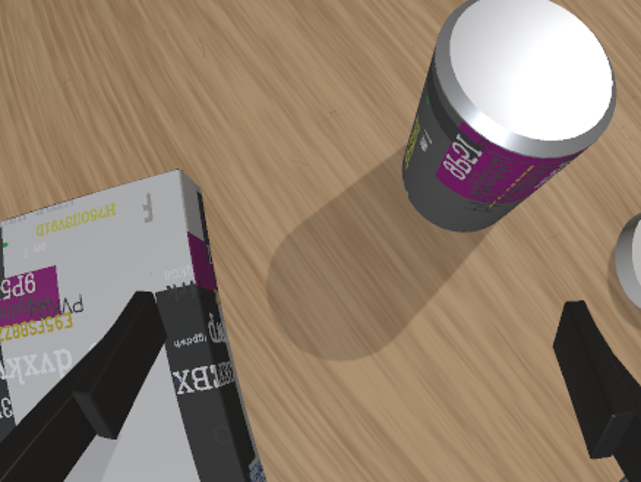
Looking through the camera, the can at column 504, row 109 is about 13 cm away.
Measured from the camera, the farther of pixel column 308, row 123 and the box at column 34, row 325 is pixel column 308, row 123.
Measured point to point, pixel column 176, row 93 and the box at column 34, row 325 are 16 cm apart.
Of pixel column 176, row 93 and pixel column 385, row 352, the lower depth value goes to pixel column 385, row 352.
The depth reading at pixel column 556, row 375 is 23 cm.
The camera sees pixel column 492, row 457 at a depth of 22 cm.
